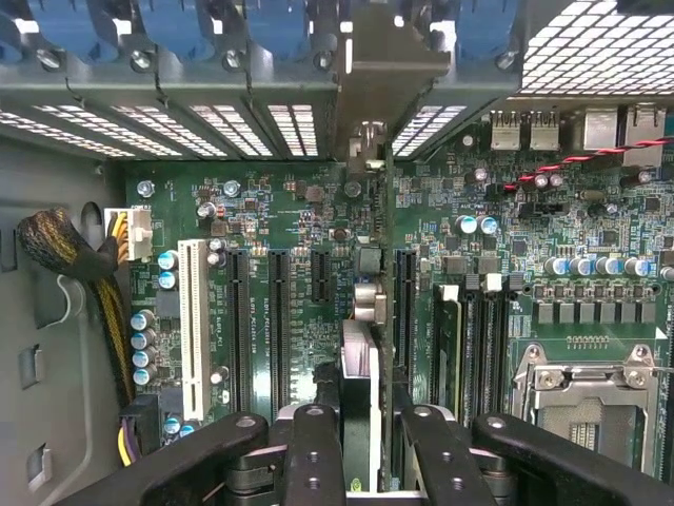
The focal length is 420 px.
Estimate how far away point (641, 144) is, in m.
0.149
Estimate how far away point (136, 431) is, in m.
0.186
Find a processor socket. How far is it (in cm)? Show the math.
Pixel: (600, 405)
Opposite edges: (512, 404), (655, 410)
Span in the image = √((655 - 512)² + (410 - 404)²) = 143 px
True span ≈ 7.4 cm
Distance from the camera = focal length × true span / span in the image = 420 × 7.4 / 143 = 21.7 cm
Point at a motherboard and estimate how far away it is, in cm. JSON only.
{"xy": [532, 303], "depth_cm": 20.7}
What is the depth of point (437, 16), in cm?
8.3
